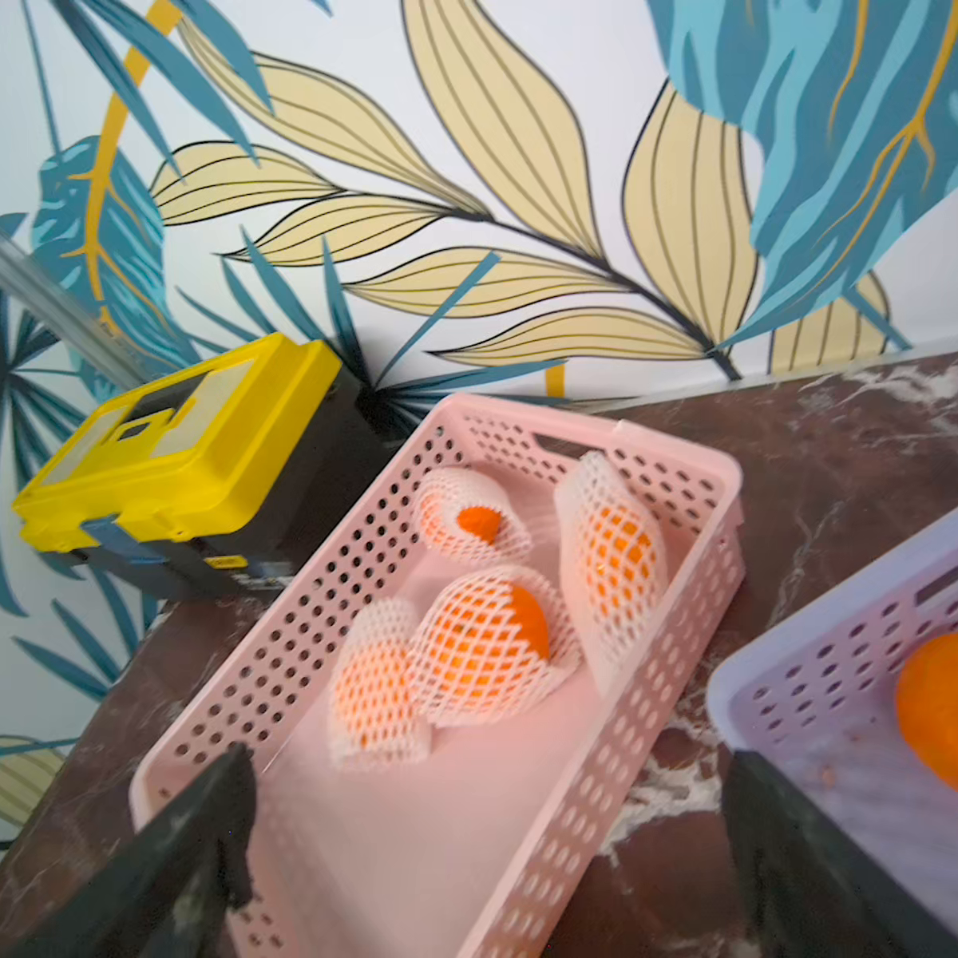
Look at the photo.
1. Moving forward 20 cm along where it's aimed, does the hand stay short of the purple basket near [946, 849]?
No
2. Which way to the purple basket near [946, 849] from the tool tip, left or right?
right
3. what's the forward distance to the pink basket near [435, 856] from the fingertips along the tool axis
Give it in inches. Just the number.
4.8
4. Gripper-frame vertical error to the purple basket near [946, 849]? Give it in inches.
5.3 down
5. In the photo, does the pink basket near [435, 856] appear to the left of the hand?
Yes
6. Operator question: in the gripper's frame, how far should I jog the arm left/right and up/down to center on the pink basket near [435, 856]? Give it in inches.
1.1 left / 9.2 down
